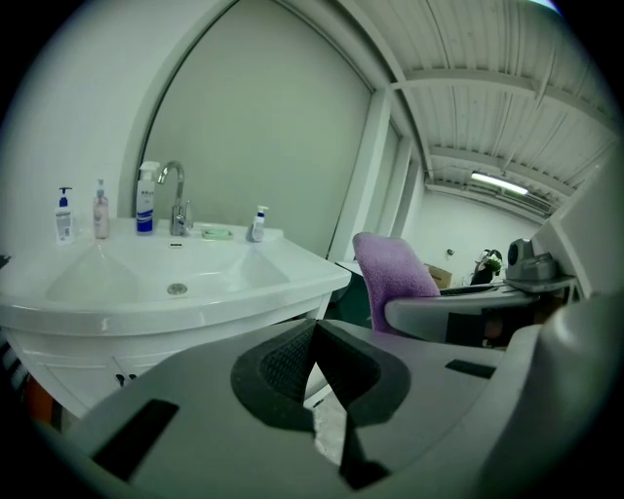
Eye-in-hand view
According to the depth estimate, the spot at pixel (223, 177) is 2.2 feet from the camera.
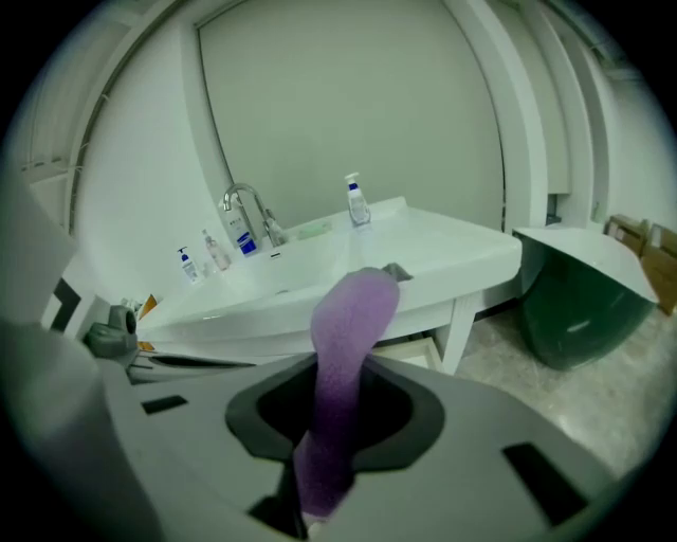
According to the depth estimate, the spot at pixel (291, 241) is 1.9 feet from the camera.
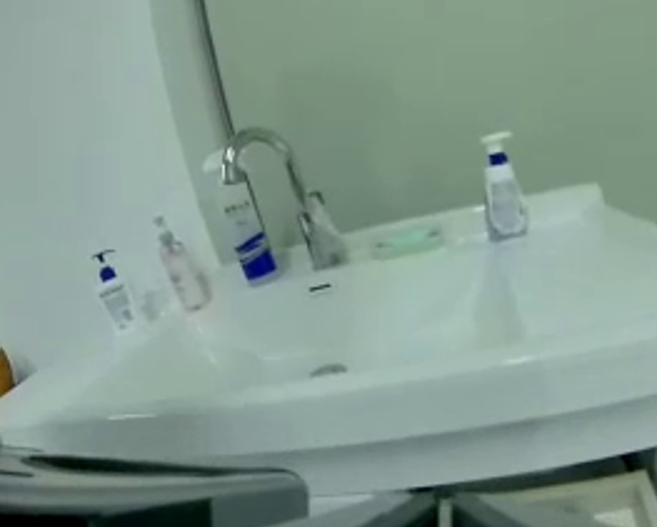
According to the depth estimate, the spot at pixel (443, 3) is 2.3 feet from the camera.
